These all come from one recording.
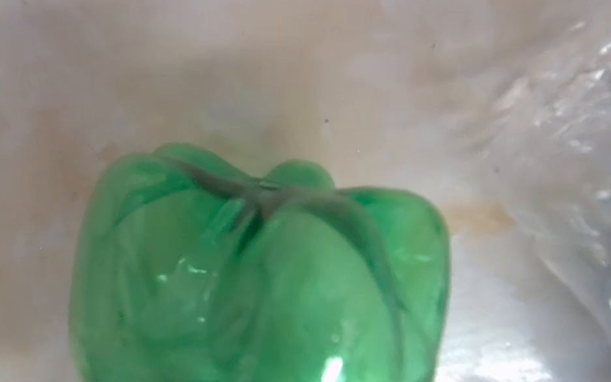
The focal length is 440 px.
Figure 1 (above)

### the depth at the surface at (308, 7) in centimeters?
10.7

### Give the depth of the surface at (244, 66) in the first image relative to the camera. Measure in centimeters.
10.7

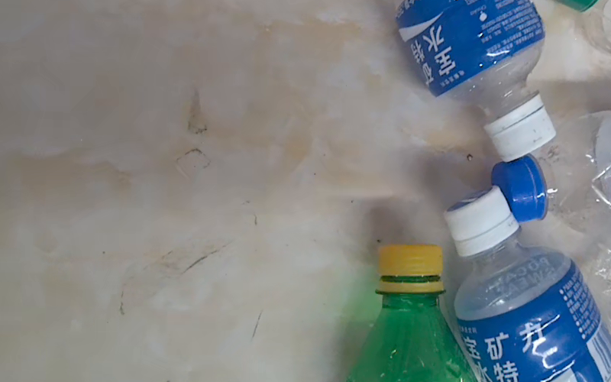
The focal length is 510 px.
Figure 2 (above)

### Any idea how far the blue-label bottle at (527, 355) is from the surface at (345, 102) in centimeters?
14.2

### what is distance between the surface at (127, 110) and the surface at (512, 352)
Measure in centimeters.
20.2

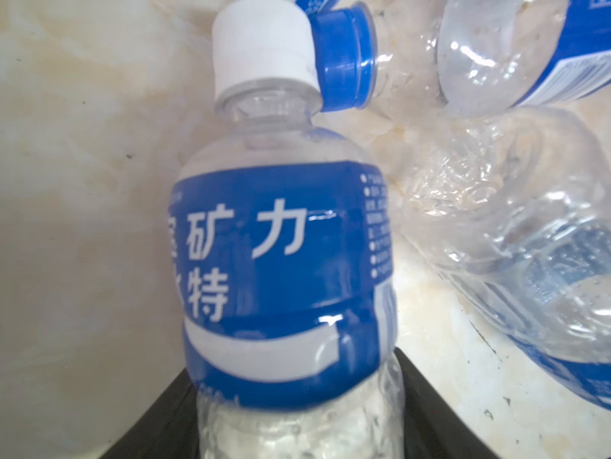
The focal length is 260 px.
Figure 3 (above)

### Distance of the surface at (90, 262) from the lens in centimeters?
9.5

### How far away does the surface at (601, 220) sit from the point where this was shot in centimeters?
7.5

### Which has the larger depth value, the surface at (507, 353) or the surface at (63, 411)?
surface at (507, 353)

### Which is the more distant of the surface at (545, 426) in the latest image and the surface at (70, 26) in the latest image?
surface at (545, 426) in the latest image

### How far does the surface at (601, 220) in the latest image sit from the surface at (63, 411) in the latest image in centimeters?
18.8

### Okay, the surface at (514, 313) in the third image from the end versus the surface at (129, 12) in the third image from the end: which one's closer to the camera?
surface at (129, 12) in the third image from the end

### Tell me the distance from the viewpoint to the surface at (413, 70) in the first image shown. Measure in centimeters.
11.2

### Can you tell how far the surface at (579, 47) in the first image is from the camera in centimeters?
11.6

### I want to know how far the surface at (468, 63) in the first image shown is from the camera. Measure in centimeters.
11.3

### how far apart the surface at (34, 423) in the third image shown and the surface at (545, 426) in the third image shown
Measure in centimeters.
25.8

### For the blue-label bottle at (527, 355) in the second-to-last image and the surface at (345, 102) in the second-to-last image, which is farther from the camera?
surface at (345, 102) in the second-to-last image

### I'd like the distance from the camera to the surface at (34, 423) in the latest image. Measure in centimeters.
9.4

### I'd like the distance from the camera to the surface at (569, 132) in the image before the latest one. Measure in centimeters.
23.7

